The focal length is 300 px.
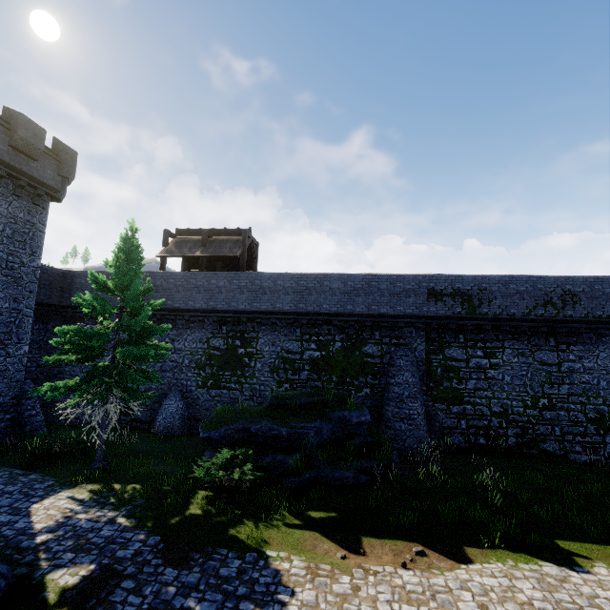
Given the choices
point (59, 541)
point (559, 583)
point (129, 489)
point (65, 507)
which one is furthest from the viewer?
point (129, 489)

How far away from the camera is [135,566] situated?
292 inches

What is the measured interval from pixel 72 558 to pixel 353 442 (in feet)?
32.6

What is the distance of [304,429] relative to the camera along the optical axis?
44.1 feet

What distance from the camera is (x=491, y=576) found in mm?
7727

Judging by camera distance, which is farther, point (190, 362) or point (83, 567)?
point (190, 362)

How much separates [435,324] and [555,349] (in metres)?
6.86

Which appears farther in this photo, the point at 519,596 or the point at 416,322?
the point at 416,322

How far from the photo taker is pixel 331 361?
19.3 metres

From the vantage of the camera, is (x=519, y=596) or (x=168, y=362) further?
(x=168, y=362)

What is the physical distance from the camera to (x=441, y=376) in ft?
60.1

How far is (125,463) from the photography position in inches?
540

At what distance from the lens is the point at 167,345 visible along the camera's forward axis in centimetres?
1467

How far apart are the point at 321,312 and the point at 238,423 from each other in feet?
27.1

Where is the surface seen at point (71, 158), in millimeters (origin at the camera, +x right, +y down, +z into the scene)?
(-14243, -8942, 18641)

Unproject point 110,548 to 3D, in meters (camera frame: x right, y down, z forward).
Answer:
(-5.11, 6.39, 8.00)

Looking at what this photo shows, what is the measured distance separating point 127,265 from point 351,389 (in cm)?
1383

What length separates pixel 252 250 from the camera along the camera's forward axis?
23.4 metres

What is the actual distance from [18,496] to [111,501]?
336 centimetres

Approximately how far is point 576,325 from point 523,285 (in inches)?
138

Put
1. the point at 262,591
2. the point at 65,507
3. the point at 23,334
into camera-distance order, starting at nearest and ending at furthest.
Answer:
the point at 262,591, the point at 65,507, the point at 23,334

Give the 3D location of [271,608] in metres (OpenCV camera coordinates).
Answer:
(-0.72, 6.45, 6.48)

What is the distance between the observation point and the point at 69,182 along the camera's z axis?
19.1m
